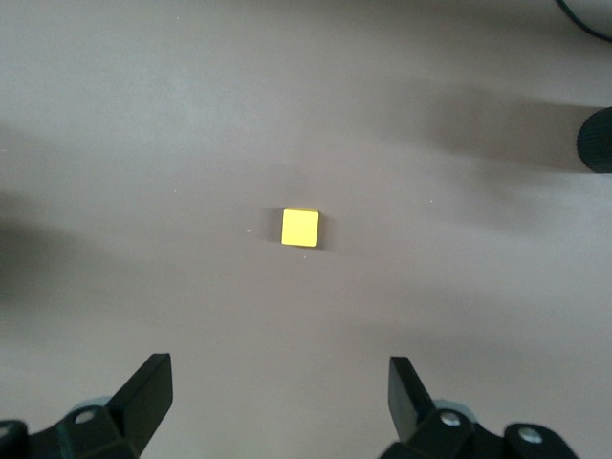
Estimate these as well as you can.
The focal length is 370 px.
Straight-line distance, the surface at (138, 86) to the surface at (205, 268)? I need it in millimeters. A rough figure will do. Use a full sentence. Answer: The distance separating the surface at (138, 86) and the surface at (205, 268) is roughly 295 mm.
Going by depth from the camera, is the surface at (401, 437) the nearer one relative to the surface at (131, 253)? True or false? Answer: True.
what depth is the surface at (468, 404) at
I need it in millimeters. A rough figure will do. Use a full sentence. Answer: From where the picture was taken, the surface at (468, 404) is about 598 mm away.
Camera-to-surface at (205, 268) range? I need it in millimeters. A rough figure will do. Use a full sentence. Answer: Looking through the camera, the surface at (205, 268) is about 588 mm away.
